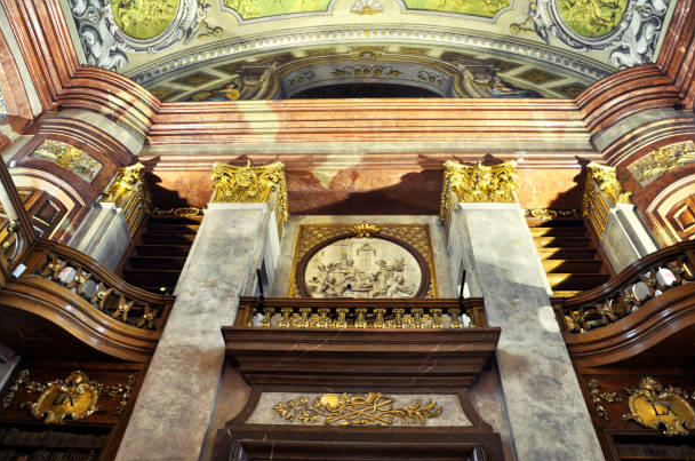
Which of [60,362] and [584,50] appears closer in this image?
[60,362]

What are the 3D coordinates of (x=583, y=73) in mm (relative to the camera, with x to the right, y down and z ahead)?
(4256, -2823, 10807)

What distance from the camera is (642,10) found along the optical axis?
9894 mm

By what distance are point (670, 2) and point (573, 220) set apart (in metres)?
3.77

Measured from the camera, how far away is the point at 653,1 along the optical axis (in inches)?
381

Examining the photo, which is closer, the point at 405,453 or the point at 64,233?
the point at 405,453

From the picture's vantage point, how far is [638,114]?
27.5ft

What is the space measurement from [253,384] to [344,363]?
87cm

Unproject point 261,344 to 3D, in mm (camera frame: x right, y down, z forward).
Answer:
(-805, 1066, 5589)

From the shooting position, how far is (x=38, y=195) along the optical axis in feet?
23.8

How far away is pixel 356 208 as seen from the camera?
9047 millimetres

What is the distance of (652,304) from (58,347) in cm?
542

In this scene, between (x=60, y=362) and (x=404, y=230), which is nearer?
(x=60, y=362)

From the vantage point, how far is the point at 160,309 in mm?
6284

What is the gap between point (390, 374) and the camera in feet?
18.0

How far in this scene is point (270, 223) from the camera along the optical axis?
7906 millimetres

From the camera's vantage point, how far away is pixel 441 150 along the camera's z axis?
874 centimetres

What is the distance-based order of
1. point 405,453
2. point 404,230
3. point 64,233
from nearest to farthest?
1. point 405,453
2. point 64,233
3. point 404,230

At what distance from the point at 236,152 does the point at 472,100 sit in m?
3.65

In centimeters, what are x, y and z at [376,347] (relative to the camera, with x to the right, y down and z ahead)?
(27, 108, 555)

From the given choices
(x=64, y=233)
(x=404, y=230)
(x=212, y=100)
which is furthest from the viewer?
(x=212, y=100)

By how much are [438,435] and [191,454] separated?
2024mm

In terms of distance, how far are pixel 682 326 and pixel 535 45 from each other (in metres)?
7.85
